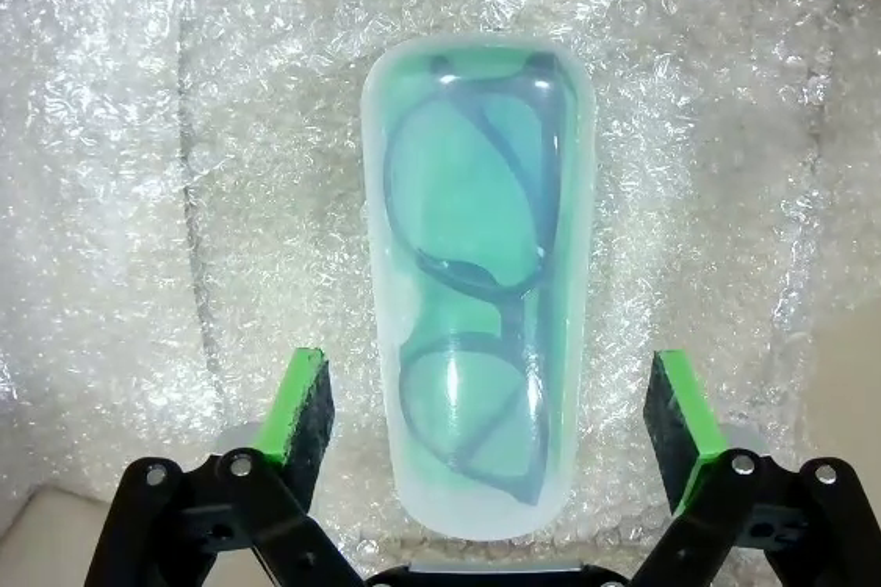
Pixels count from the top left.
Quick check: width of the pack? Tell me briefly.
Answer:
About 6.4 centimetres across.
